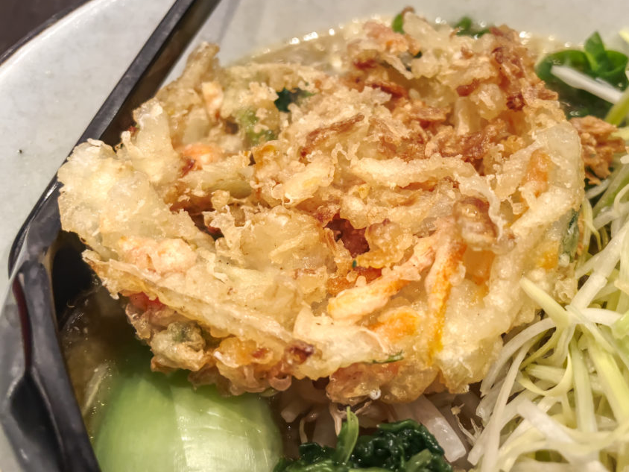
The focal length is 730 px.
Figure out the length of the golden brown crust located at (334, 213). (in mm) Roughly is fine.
95
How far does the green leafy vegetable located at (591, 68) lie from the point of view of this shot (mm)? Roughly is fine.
198
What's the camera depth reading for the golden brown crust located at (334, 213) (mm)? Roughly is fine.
143
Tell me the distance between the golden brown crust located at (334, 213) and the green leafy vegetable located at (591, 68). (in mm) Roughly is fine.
93
